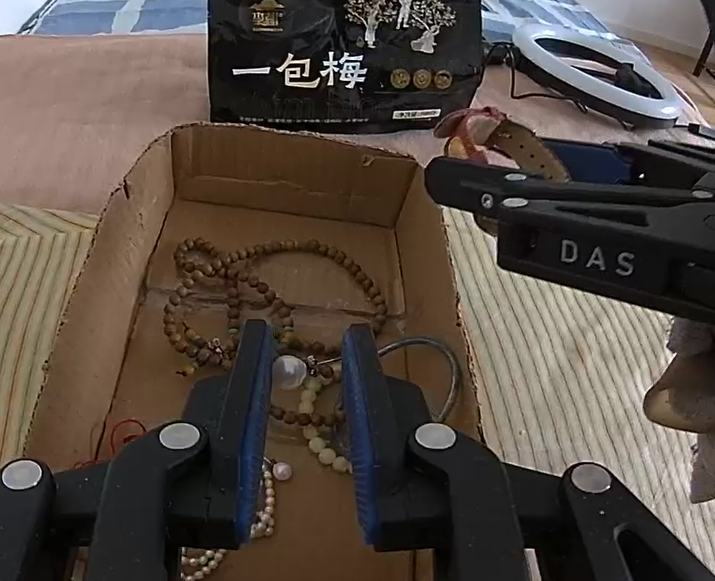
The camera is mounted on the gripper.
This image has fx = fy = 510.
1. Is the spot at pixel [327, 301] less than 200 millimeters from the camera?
No
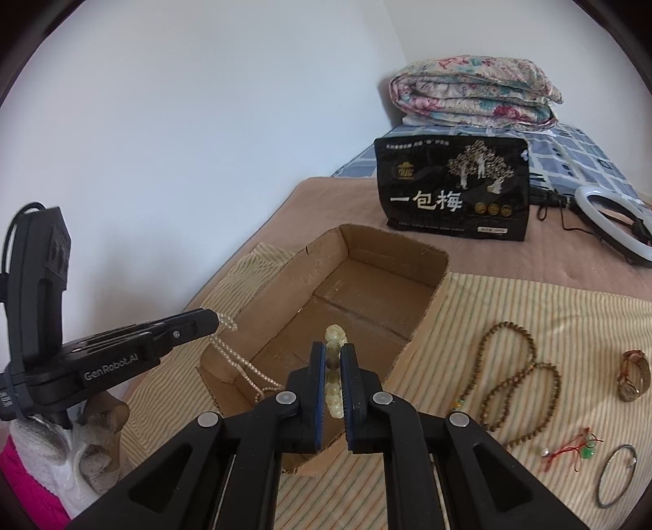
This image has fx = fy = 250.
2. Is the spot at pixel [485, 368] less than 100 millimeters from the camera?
No
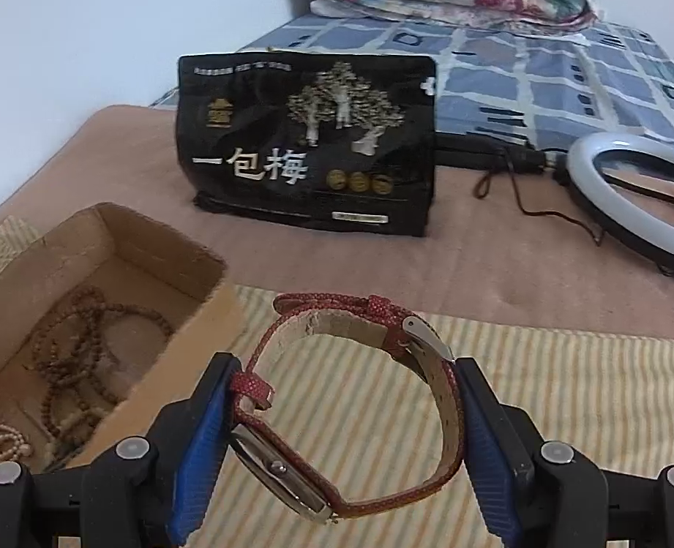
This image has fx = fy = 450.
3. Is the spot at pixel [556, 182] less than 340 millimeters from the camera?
No
